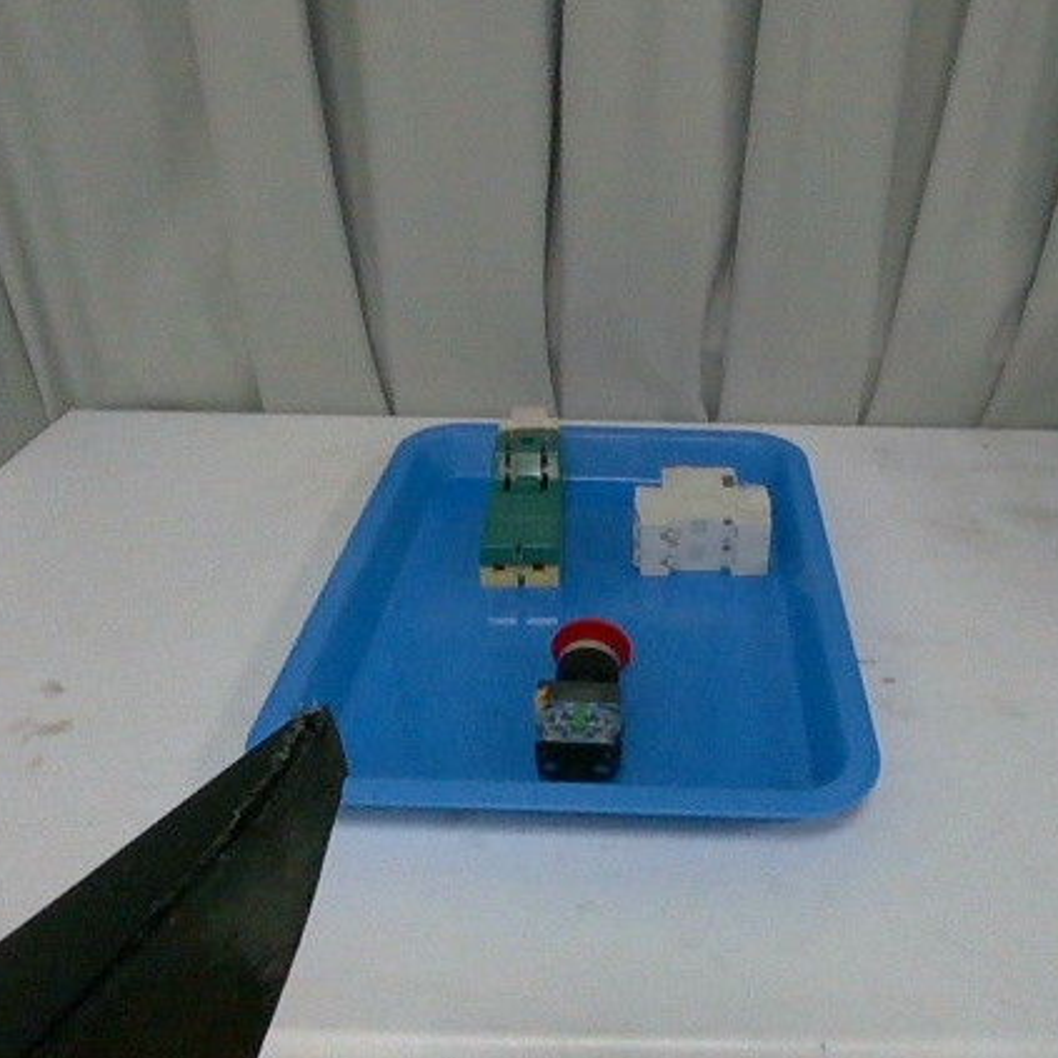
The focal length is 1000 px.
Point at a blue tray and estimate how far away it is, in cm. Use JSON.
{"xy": [749, 724], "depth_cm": 47.2}
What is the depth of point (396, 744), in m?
0.460
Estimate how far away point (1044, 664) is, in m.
0.515
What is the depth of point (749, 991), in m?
0.355
